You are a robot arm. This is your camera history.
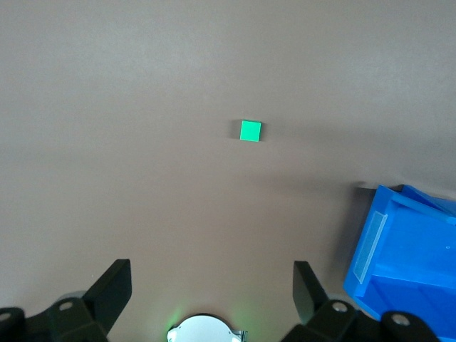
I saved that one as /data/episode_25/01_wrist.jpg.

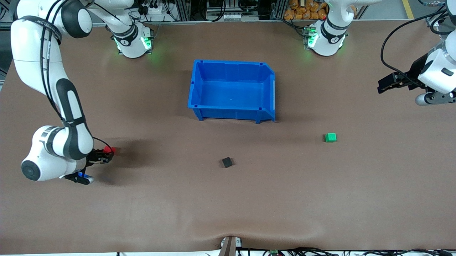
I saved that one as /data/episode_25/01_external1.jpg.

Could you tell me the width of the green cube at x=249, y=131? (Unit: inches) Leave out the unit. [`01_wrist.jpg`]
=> 1.5
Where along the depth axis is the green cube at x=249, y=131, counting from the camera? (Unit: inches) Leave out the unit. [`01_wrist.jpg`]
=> 20.6
